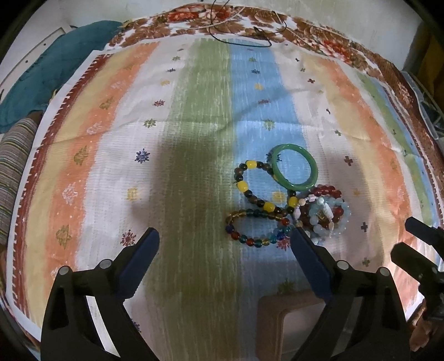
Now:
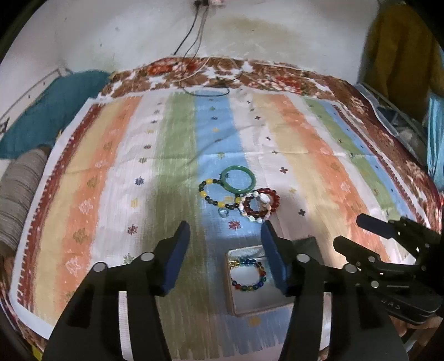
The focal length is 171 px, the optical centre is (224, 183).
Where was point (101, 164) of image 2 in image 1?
[95, 129]
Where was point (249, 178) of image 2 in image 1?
[308, 165]
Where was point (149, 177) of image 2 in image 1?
[158, 150]
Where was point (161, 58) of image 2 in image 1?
[185, 5]
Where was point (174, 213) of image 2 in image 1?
[195, 215]
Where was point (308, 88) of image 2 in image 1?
[357, 61]
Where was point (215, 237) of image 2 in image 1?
[256, 260]
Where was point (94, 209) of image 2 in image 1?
[79, 198]
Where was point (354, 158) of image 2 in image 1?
[407, 158]
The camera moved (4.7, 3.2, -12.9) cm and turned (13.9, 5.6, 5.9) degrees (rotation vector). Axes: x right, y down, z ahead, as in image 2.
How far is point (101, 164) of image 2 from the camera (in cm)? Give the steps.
Match in image 1: (95, 129)
Lens distortion: too large to triangulate
Depth ~ 35.7 cm
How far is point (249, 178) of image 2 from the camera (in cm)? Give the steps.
Match in image 1: (308, 165)
Lens distortion: too large to triangulate
Depth ~ 37.4 cm
